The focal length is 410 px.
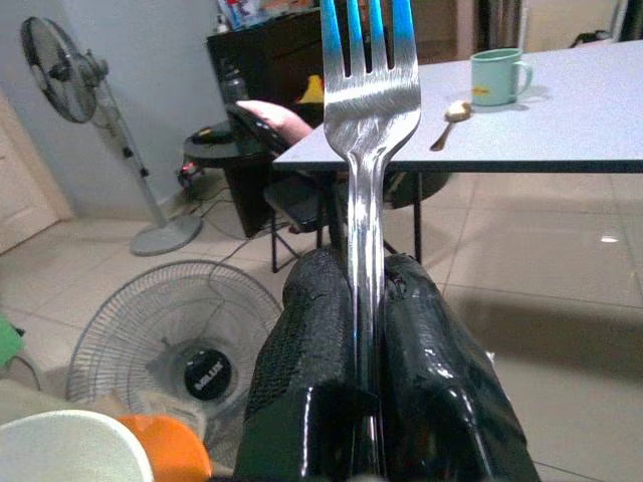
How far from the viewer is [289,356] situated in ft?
0.206

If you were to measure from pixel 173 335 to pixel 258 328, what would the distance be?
16.9cm

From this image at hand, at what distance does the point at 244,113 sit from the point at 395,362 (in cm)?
112.0

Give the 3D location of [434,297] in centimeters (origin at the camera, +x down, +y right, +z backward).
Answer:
(1.0, 2.0, -7.5)

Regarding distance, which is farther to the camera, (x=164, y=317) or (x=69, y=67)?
(x=69, y=67)

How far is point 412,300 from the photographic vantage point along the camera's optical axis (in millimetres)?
73

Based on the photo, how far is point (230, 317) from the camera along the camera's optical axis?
2.729 ft

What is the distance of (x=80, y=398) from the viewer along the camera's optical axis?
26.44 inches

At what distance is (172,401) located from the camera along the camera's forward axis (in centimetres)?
71.8

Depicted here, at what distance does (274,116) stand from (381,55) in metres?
1.007

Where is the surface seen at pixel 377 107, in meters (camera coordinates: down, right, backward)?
(-0.038, 0.015, -0.118)

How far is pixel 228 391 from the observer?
0.767m

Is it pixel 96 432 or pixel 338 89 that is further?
pixel 96 432

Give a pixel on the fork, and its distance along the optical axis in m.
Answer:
[367,95], 0.119 m

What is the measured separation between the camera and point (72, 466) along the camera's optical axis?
21.9 centimetres

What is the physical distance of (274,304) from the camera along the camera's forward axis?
0.893 m

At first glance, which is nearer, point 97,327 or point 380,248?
point 380,248

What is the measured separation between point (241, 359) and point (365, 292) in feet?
2.550
